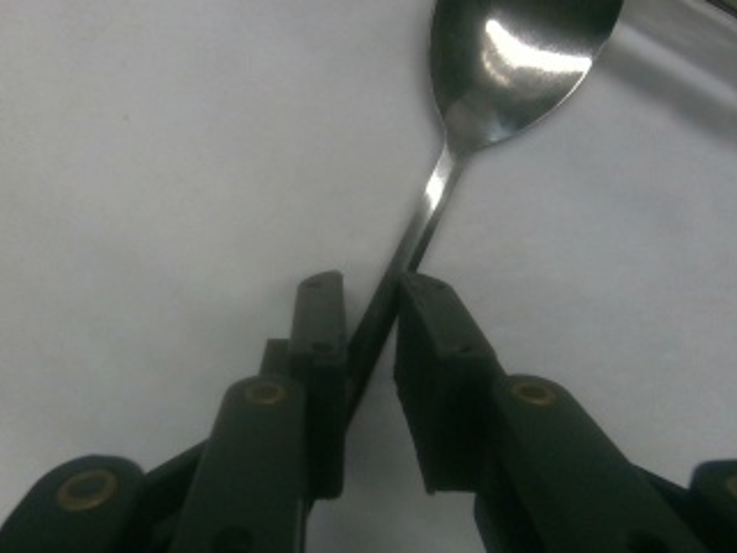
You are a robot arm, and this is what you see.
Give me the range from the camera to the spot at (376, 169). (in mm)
Depth: 113 mm.
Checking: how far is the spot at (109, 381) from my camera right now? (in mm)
Around 109 mm.
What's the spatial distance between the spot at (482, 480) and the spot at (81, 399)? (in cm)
Roughly 8.9 cm in a straight line.
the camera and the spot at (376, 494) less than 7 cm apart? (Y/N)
N
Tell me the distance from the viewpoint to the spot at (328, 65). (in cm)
11.2 cm from the camera.
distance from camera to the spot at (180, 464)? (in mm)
Looks like 64 mm.
